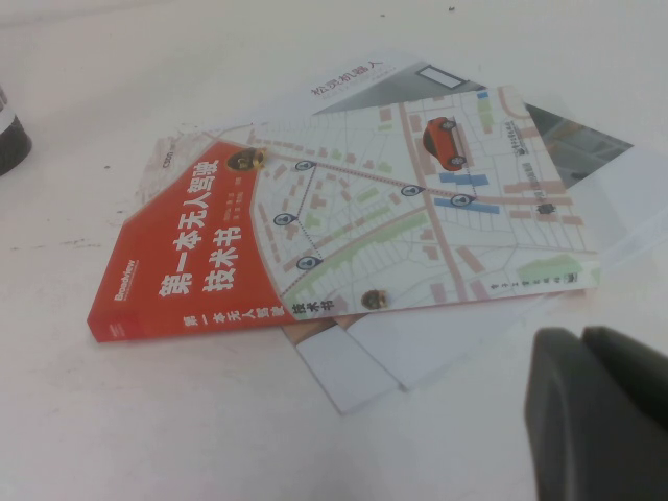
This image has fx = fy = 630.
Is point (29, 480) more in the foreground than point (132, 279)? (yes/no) yes
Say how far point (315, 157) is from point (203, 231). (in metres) The distance is about 0.092 m.
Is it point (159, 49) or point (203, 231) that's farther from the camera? That's point (159, 49).
